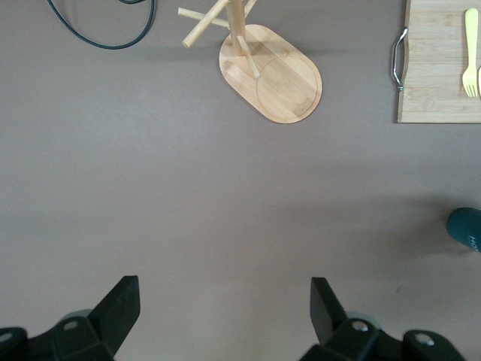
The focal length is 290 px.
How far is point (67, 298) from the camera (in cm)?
65.3
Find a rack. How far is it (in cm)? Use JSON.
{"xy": [289, 83], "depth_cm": 56.9}
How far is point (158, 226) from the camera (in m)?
0.626
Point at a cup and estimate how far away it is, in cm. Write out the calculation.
Location: (466, 229)
Edges: (463, 207), (463, 244)
Size in pixels = 244 - 207 = 37 px
Actual size ≈ 7.6 cm
Distance from the camera = focal length · actual size / size in pixels = 290 · 7.6 / 37 = 59.6 cm
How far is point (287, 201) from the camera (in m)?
0.612
